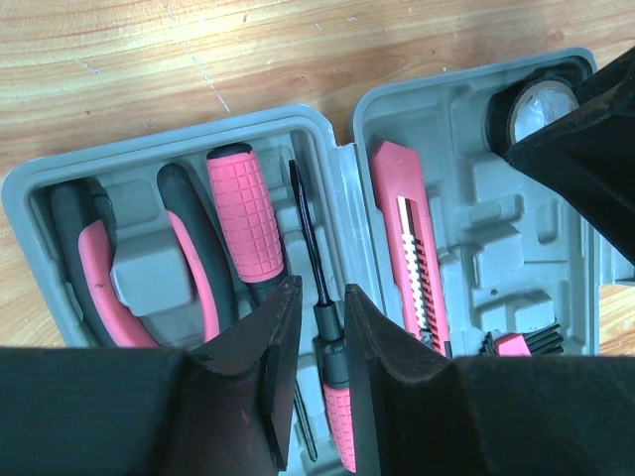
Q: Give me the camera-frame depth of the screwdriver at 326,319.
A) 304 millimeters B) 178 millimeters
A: B) 178 millimeters
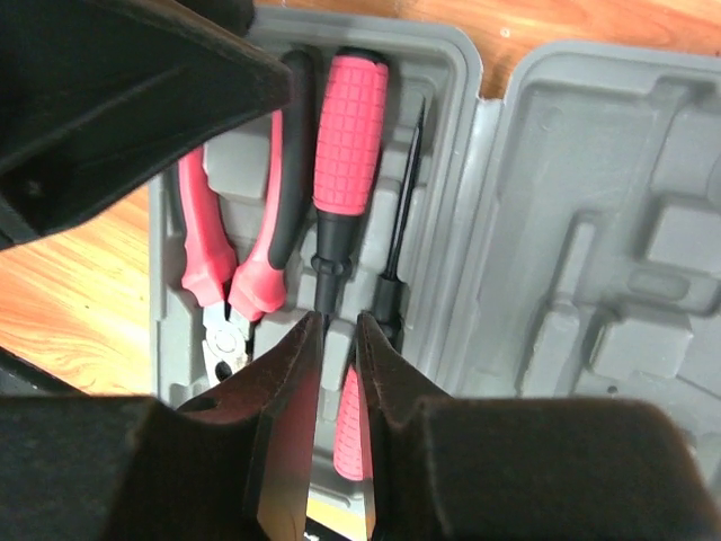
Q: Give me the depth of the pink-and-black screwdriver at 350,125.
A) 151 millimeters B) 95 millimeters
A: A) 151 millimeters
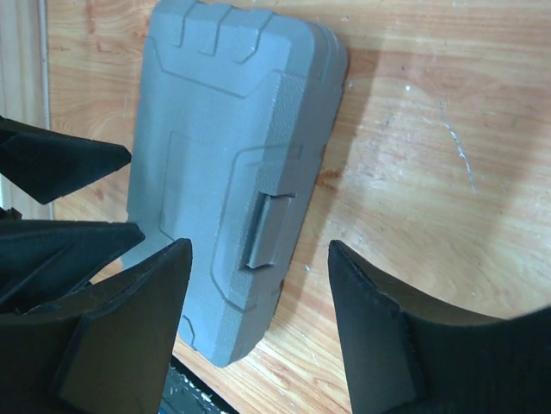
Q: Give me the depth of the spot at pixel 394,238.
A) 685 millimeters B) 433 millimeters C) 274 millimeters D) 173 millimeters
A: D) 173 millimeters
